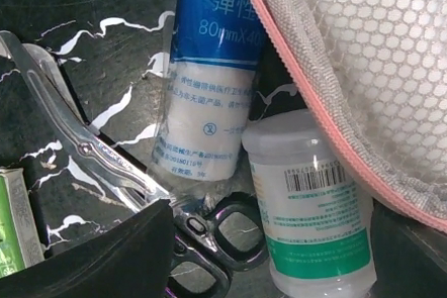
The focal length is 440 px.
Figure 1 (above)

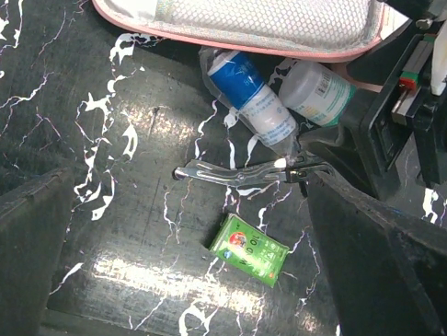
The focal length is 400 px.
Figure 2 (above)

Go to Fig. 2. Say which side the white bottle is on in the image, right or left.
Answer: right
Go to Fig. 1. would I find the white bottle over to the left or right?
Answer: right
